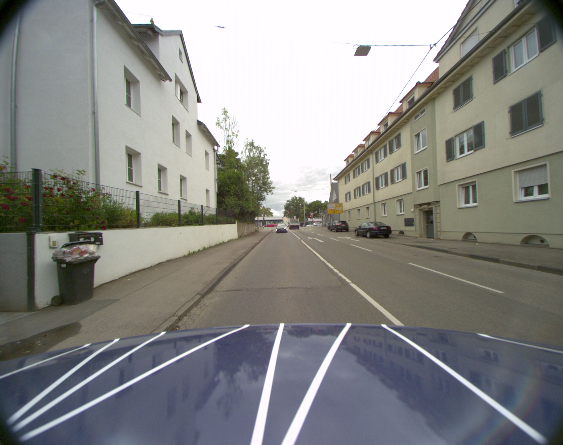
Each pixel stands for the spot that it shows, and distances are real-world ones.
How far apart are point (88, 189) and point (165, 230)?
2.79 meters

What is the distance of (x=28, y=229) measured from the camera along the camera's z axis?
431 centimetres

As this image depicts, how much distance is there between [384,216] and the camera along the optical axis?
21042 millimetres

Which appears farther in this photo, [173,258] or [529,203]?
[529,203]

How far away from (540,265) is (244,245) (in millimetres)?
13202

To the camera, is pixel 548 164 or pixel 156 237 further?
pixel 548 164

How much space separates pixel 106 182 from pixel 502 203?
1662cm

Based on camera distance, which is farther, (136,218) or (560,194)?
(560,194)

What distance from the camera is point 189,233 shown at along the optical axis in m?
9.33

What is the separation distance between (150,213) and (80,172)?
2952 millimetres

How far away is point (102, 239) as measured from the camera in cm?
484

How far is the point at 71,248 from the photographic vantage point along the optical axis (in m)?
4.04

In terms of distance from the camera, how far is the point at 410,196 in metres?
16.3

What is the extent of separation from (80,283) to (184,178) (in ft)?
29.1

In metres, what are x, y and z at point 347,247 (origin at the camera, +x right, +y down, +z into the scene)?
(4.39, 1.53, 13.33)

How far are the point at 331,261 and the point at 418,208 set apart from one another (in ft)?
35.8

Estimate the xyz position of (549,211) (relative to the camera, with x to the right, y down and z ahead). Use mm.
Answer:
(10642, -534, 7873)

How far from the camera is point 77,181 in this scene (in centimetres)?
550

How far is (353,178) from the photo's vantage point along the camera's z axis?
94.5 feet

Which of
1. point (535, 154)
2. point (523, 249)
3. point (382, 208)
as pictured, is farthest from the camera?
point (382, 208)

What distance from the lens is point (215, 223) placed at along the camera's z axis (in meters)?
15.0

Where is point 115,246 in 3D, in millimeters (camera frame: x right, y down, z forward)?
(-4394, 585, 5206)

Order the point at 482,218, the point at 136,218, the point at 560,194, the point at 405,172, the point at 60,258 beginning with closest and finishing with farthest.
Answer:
1. the point at 60,258
2. the point at 136,218
3. the point at 560,194
4. the point at 482,218
5. the point at 405,172
